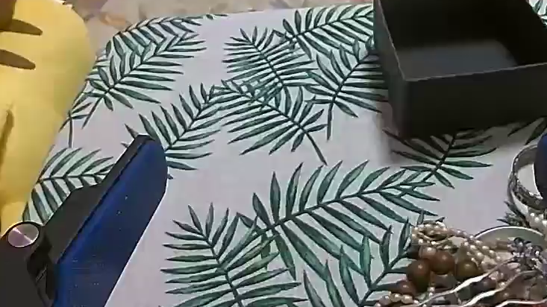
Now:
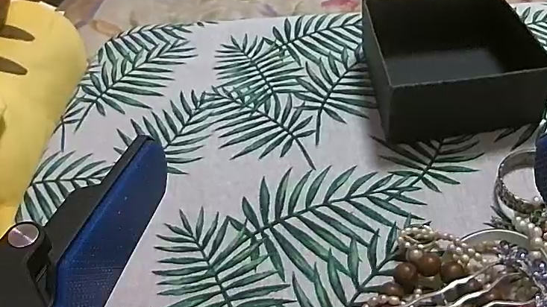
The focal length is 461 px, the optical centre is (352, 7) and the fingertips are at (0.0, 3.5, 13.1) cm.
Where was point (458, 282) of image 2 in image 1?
[472, 281]
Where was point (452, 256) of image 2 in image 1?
[466, 254]
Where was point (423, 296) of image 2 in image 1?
[436, 294]
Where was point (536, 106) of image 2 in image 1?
out of view
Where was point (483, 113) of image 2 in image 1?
[497, 106]
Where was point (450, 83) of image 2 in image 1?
[463, 76]
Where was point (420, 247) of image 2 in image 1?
[433, 244]
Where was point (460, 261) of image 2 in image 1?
[473, 258]
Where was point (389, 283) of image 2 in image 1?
[402, 281]
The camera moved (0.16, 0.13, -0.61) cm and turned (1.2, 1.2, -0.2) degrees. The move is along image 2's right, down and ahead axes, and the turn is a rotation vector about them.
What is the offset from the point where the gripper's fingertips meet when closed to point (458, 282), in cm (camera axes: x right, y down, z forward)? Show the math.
In image 1: (472, 281)
Lens distortion: significant, but it mostly cancels in the depth
Corrected for the turn = (472, 281) rotated by (-1.2, -1.2, 0.2) degrees = (462, 293)
Parallax in y = 293 - 282 = 11 px
Pixels from centre = 293 - 7 = 286 px
Depth = (focal length · move down - pixels from centre · move ahead) / parallax = (461 · 0.13 - 286 · (-0.61)) / 11 = (59.93 - (-174.46)) / 11 = 234.39 / 11 = 21.3 cm
Right of the camera ≈ 5.8 cm
Down from the camera ≈ 14.9 cm
Offset = (right, down, depth) - fingertips = (5.8, 14.9, 21.3) - (0.0, 3.5, 13.1) = (5.8, 11.4, 8.2) cm
Between the fingers? no
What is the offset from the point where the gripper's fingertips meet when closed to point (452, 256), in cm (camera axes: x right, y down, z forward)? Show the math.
In image 1: (466, 254)
Lens distortion: significant, but it mostly cancels in the depth
Corrected for the turn = (466, 254) rotated by (-1.2, -1.2, 0.2) degrees = (456, 266)
Parallax in y = 266 - 256 = 10 px
Pixels from centre = 266 - 7 = 259 px
Depth = (focal length · move down - pixels from centre · move ahead) / parallax = (461 · 0.13 - 259 · (-0.61)) / 10 = (59.93 - (-157.99)) / 10 = 217.92 / 10 = 21.8 cm
Right of the camera ≈ 5.4 cm
Down from the camera ≈ 13.4 cm
Offset = (right, down, depth) - fingertips = (5.4, 13.4, 21.8) - (0.0, 3.5, 13.1) = (5.4, 9.9, 8.7) cm
Between the fingers? no
